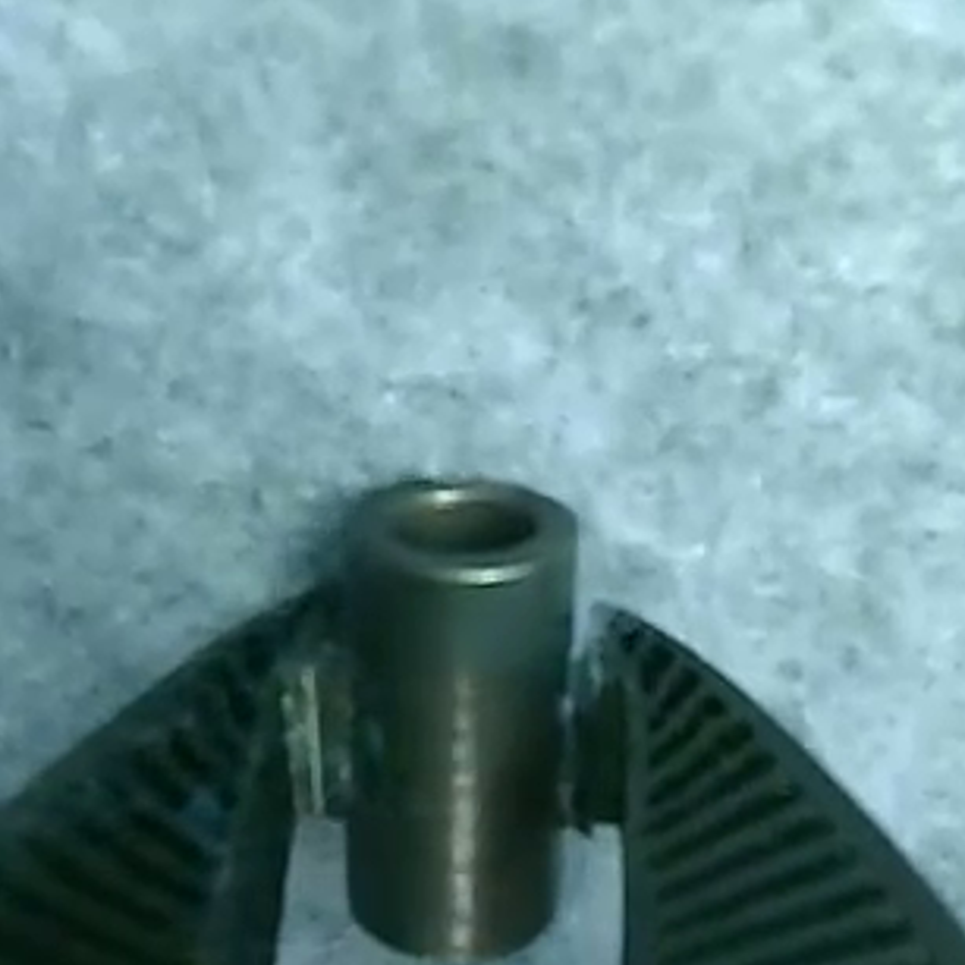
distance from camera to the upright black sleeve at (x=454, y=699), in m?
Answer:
0.104
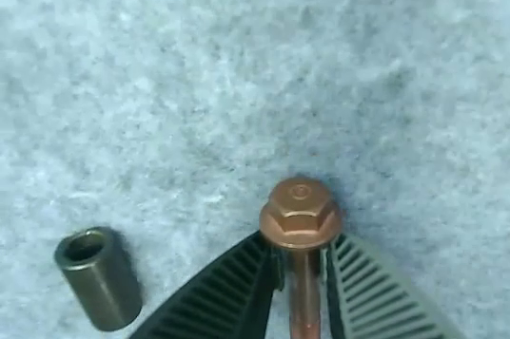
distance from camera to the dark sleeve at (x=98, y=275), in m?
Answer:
0.129
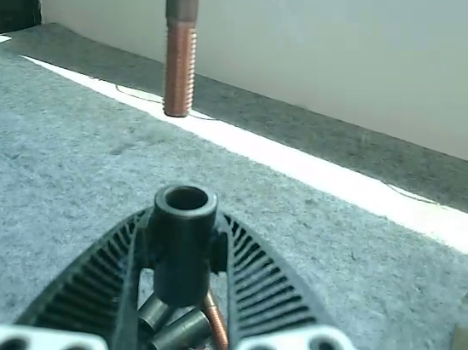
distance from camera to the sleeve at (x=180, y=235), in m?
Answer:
0.110
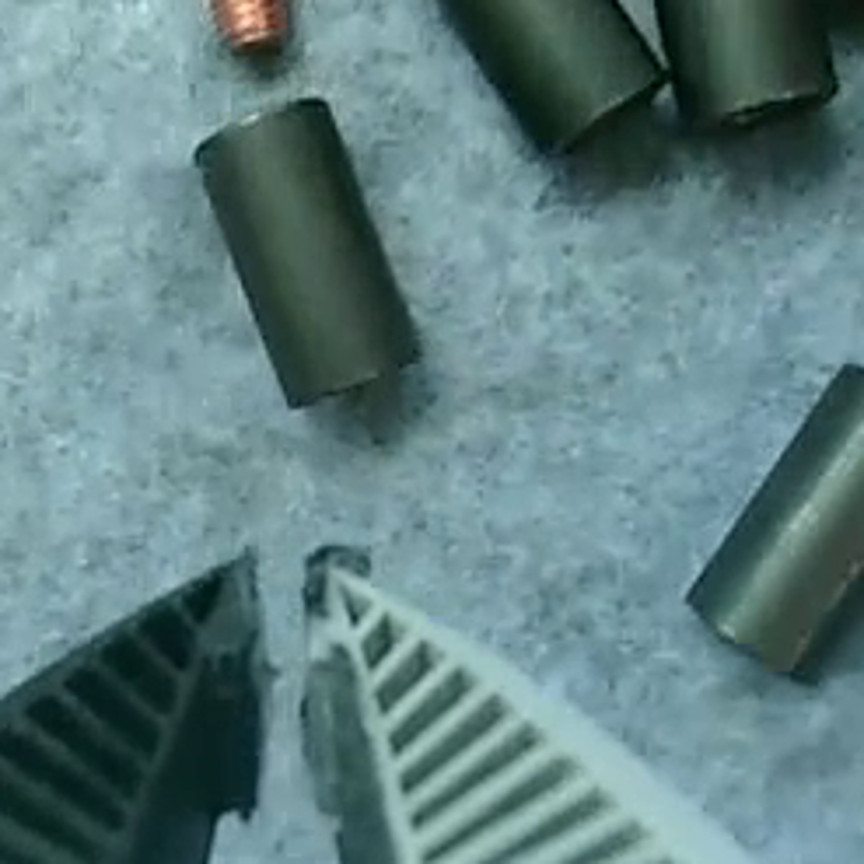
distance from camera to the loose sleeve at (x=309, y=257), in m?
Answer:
0.187
